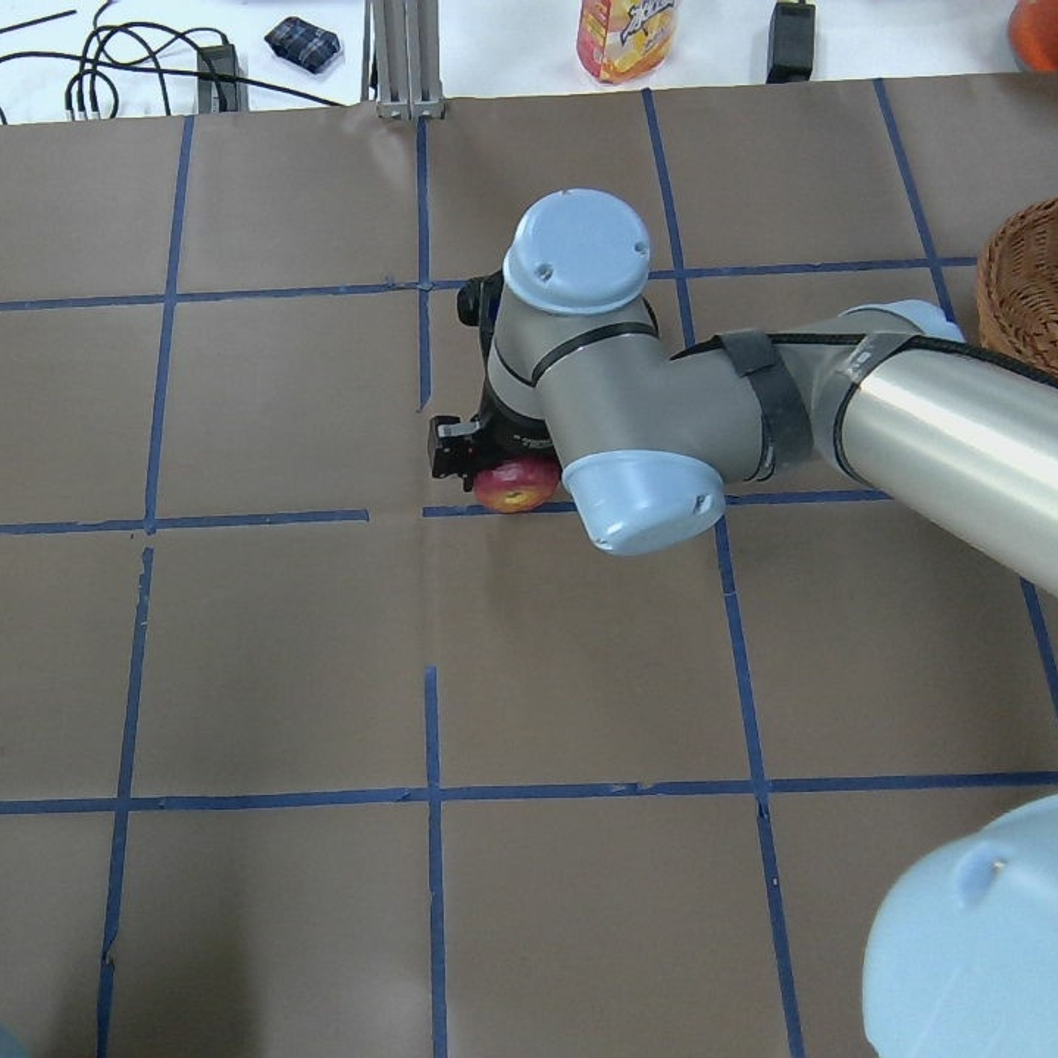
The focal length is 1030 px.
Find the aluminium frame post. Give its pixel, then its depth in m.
(407, 33), 0.976 m
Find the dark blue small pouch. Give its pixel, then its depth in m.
(310, 46), 1.206 m
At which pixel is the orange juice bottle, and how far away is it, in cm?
(616, 40), 116.3 cm
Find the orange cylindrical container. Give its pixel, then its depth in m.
(1046, 34), 1.105 m
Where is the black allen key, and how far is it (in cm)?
(56, 16), 128.5 cm
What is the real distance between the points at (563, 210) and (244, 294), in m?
0.50
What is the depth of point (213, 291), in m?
0.99
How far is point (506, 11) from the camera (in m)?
1.24
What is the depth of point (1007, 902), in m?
0.20
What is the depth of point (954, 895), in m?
0.22
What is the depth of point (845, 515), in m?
0.86
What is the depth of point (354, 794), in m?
0.79
